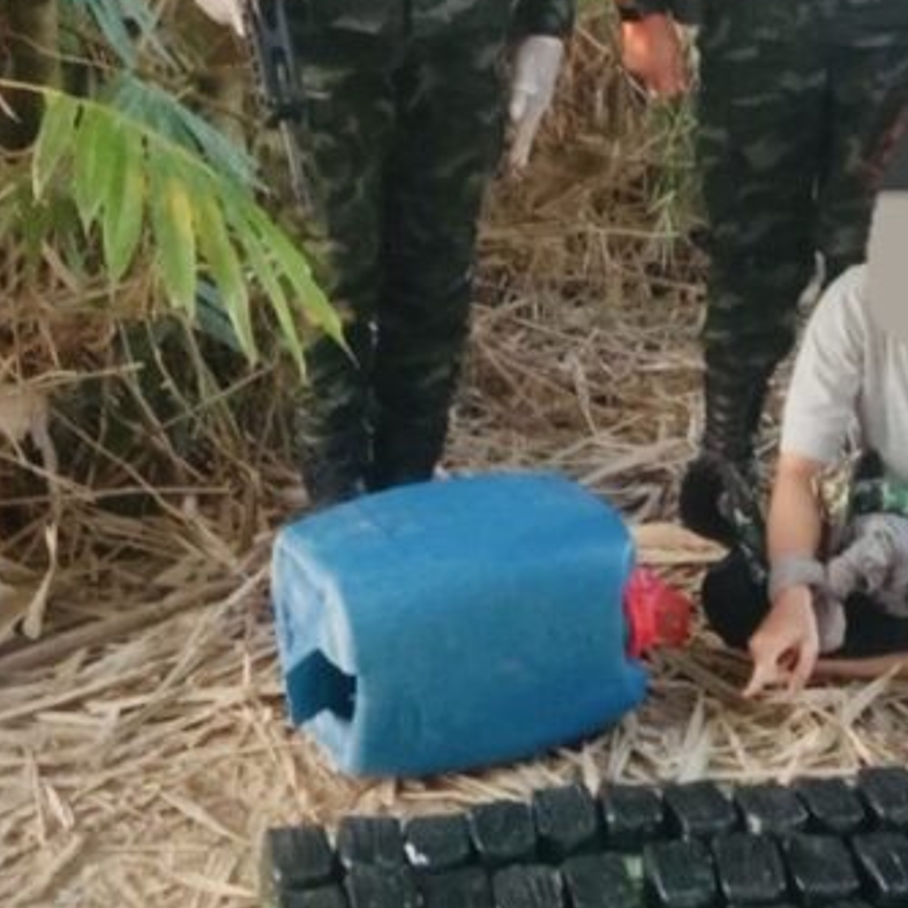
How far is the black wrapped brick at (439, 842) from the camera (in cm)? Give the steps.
Opposite edges: (403, 842), (473, 842)
True size ≈ 7.6 cm
Size in the image = 473 − 403 = 70 px
Focal length ≈ 1990 px
Distance = focal length × true size ÷ size in the image = 1990 × 7.6 ÷ 70 = 216.1 cm
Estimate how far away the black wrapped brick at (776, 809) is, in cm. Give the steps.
Opposite edges: (738, 809), (806, 809)
True size ≈ 7.7 cm
Size in the image = 806 − 738 = 68 px
Distance = focal length × true size ÷ size in the image = 1990 × 7.7 ÷ 68 = 225.3 cm
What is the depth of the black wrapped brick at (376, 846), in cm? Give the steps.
Opposite edges: (337, 842), (404, 842)
True size ≈ 7.3 cm
Size in the image = 404 − 337 = 67 px
Distance = focal length × true size ÷ size in the image = 1990 × 7.3 ÷ 67 = 216.8 cm
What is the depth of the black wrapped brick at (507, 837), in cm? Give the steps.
Opposite edges: (497, 800), (510, 864)
True size ≈ 7.2 cm
Size in the image = √((510 − 497)² + (864 − 800)²) = 65 px
Distance = focal length × true size ÷ size in the image = 1990 × 7.2 ÷ 65 = 220.4 cm
